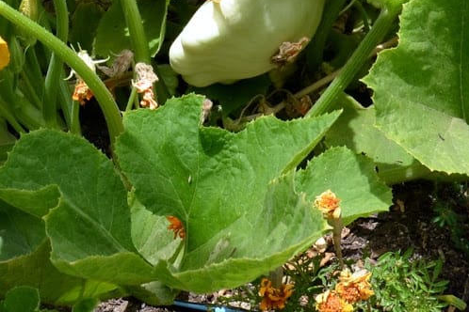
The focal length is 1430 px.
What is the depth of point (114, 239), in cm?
105.3
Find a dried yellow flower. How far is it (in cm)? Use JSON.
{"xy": [145, 85], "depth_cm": 115.8}
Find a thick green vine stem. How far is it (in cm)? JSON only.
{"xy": [59, 19], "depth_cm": 114.5}
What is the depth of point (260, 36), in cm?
119.1
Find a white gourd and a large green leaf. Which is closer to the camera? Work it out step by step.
White gourd: pixel (252, 20), depth ≈ 118.2 cm
Large green leaf: pixel (228, 189), depth ≈ 107.1 cm
Compare the depths: 107.1 < 118.2
Answer: large green leaf
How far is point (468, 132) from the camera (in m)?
1.096
